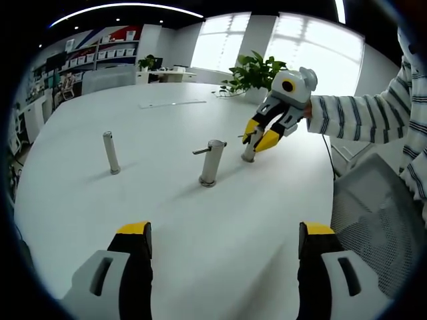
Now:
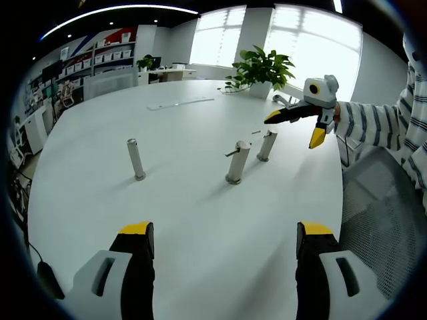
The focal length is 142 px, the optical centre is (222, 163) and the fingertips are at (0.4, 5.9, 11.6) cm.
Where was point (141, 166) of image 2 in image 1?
[116, 159]
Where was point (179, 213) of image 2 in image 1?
[146, 211]
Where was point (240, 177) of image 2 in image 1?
[214, 178]
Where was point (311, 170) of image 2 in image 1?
[300, 175]
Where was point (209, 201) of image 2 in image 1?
[180, 201]
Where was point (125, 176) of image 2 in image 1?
[101, 169]
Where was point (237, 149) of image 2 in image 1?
[208, 147]
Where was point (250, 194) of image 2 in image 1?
[225, 196]
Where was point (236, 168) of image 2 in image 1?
[209, 169]
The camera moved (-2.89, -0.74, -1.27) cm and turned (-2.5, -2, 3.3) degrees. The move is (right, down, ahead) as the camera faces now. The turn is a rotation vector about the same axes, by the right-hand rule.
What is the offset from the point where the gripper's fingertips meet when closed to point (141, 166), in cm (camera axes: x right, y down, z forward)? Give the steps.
Match in image 1: (116, 159)
Lens distortion: too large to triangulate
Depth ≈ 17.9 cm
Right of the camera ≈ -11.7 cm
Down from the camera ≈ 0.4 cm
From the fingertips = (right, down, depth) − fingertips = (-11.7, 0.4, 17.9) − (0.4, 5.9, 11.6) = (-12.1, -5.5, 6.3) cm
Between the fingers? no
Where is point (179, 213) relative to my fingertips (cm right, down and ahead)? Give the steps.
Match in image 1: (146, 211)
Lens distortion: too large to triangulate
Depth ≈ 15.9 cm
Right of the camera ≈ -5.3 cm
Down from the camera ≈ 6.2 cm
From the fingertips = (right, down, depth) − fingertips = (-5.3, 6.2, 15.9) − (0.4, 5.9, 11.6) = (-5.7, 0.3, 4.3) cm
Between the fingers? no
